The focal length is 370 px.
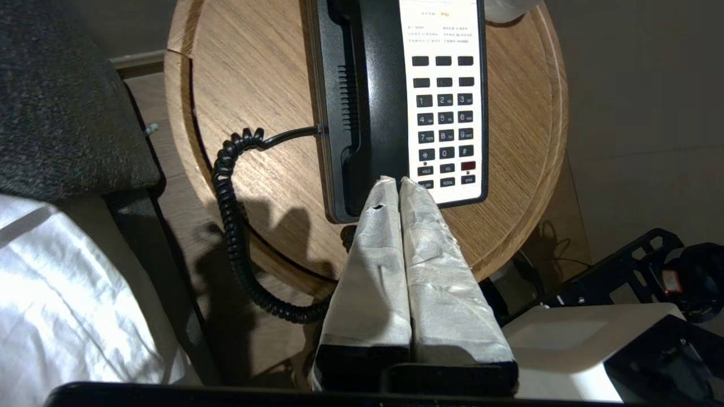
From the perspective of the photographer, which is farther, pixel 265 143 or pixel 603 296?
pixel 603 296

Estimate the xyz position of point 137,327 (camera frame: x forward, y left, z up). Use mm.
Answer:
(317, 198, -103)

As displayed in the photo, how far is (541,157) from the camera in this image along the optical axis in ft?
1.338

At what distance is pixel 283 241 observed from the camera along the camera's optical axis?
0.330 m

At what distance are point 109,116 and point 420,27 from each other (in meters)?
0.452

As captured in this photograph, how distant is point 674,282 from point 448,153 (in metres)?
0.509

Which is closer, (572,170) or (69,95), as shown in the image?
(69,95)

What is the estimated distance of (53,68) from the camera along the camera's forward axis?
1.142 feet

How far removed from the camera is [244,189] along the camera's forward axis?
1.043ft

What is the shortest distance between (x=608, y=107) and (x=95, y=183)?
1163 millimetres

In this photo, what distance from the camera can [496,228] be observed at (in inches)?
15.45

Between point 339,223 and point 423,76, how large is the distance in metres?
0.145

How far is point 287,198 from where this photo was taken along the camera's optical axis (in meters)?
0.330

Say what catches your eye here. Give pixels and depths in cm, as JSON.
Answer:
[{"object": "black phone handset", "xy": [380, 84], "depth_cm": 29.0}]

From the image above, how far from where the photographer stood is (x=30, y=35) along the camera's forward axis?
323mm

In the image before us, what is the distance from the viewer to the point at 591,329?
39.6cm

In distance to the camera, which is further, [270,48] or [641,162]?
[641,162]

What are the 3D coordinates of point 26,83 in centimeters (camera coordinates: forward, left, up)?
(28.0, 25.9, 9.6)
